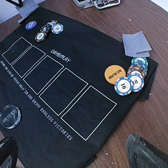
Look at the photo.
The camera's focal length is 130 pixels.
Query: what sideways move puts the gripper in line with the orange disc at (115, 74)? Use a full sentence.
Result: I need to move sideways to line up with the orange disc at (115, 74), and the move is 9.8 cm to the right.
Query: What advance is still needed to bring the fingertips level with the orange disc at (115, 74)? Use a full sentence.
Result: Moving straight along its axis, the tool tip reaches the level of the orange disc at (115, 74) after 19.5 cm.
